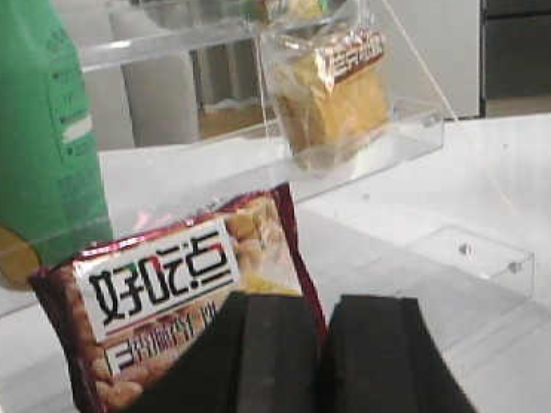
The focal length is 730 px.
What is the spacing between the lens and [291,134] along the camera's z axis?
0.491 m

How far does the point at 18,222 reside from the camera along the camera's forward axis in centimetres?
36.6

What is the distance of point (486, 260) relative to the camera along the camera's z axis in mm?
564

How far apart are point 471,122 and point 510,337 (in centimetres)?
48.3

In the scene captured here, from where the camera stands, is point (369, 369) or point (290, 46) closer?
point (369, 369)

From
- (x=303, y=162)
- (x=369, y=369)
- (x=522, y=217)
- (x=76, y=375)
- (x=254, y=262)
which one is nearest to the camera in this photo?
(x=369, y=369)

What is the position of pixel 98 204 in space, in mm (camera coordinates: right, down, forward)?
(-92, -1, 388)

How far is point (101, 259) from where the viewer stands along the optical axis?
0.347 m

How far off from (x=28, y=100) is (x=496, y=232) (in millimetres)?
409

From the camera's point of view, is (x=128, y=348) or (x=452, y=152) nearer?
(x=128, y=348)

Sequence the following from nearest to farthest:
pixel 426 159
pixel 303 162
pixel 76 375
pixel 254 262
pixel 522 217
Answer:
pixel 76 375
pixel 254 262
pixel 303 162
pixel 522 217
pixel 426 159

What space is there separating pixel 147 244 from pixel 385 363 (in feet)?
0.899

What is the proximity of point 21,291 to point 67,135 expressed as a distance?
0.269 feet

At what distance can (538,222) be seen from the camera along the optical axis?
620 mm

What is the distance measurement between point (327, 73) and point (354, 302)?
0.364 metres

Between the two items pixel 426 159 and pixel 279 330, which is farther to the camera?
pixel 426 159

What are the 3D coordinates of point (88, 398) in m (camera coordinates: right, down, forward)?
(-0.086, 0.088, 0.347)

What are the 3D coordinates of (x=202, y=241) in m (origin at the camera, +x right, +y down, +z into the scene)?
(-0.037, 0.018, 0.372)

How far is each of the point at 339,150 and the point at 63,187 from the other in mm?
183

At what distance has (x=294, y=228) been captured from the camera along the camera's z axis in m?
0.411

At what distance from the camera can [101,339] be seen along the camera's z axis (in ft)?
1.126

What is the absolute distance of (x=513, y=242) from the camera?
1.936ft

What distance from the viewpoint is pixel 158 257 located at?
35.9cm
